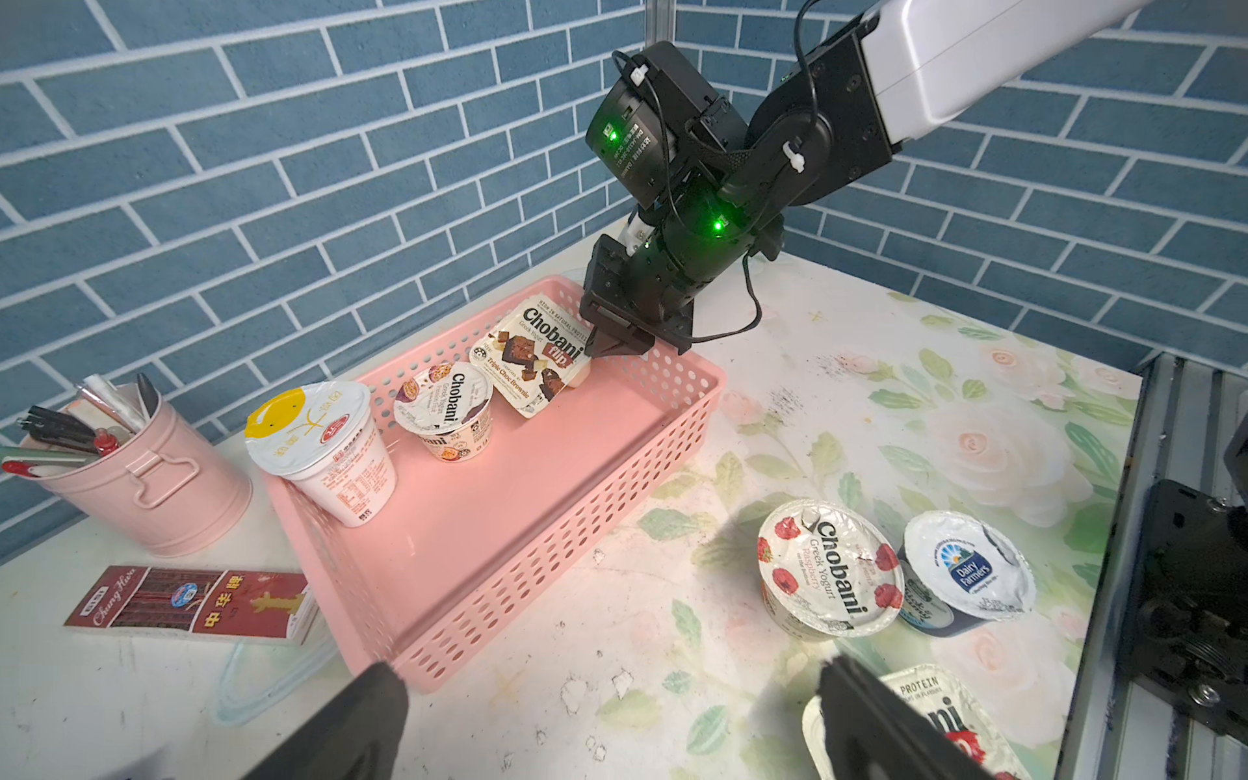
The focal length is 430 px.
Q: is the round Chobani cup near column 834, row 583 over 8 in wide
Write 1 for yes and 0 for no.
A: 0
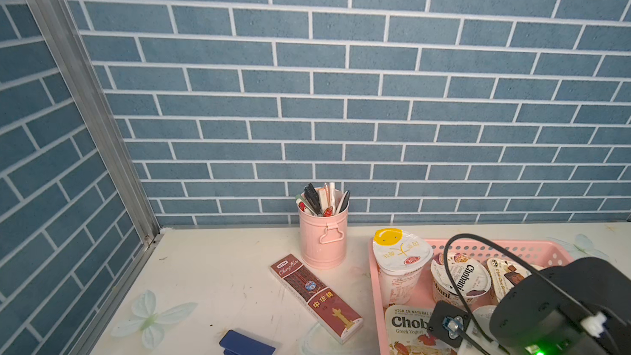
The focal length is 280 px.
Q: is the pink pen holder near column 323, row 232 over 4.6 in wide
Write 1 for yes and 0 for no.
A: 0
